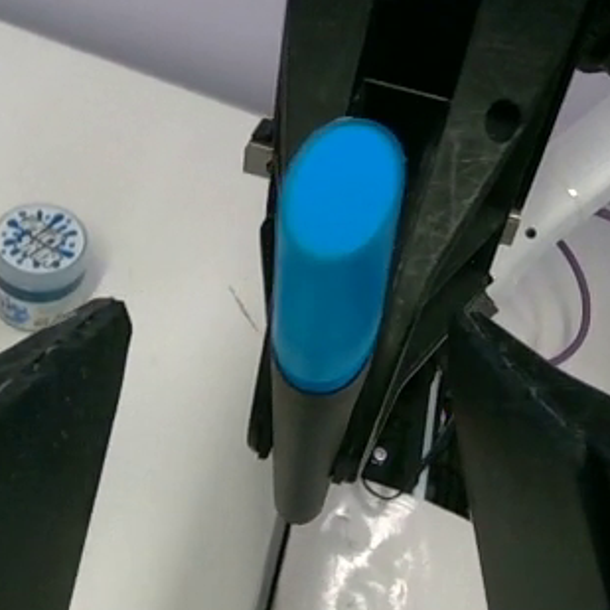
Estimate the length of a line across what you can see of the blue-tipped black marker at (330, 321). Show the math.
Actual size ≈ 1.6 cm
Edges: (274, 312), (377, 329)
Size in the image = √((377 − 274)² + (329 − 312)²) = 104 px
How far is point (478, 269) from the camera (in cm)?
20.7
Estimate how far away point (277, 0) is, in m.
0.731
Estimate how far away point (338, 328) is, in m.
0.113
